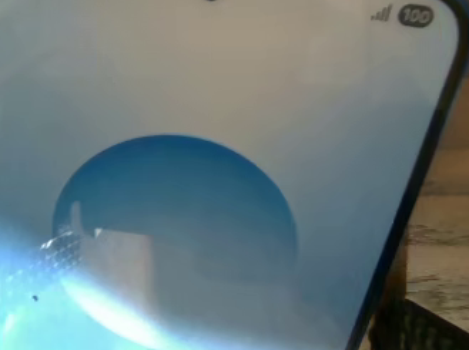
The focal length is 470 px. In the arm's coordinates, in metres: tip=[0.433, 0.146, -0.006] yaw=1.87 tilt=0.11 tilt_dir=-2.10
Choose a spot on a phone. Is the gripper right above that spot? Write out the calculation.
Phone: pixel (181, 161)
Spot straight below the gripper: (164, 324)
Gap right in the picture ≈ 0.003 m
Gap up in the picture ≈ 0.038 m
Picture right, in the arm's axes = (cos(yaw), sin(yaw)) = (cos(1.87), sin(1.87)) = (-0.295, 0.956)
Picture up, in the arm's axes = (-sin(yaw), cos(yaw)) = (-0.956, -0.295)
Move = gap right × picture right + gap up × picture up = 0.003 × (-0.295, 0.956) + 0.038 × (-0.956, -0.295) = (-0.037, -0.008) m
Target = tip + move = (0.433, 0.146) + (-0.037, -0.008) = (0.396, 0.138) m
Distance to move = √((-0.037)² + (-0.008)²) = 0.038 m
Lined up (within 0.02 m)? 0.038 ≥ 0.02, so no
